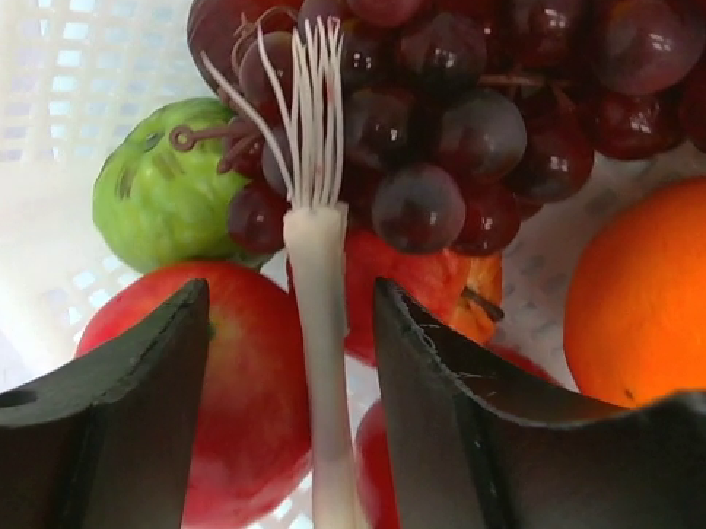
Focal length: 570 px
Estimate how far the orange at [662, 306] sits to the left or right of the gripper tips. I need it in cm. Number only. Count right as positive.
7.7
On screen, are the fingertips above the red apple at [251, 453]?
yes
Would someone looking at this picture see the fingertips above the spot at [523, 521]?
yes
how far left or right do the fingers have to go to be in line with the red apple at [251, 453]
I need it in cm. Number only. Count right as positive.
-0.9
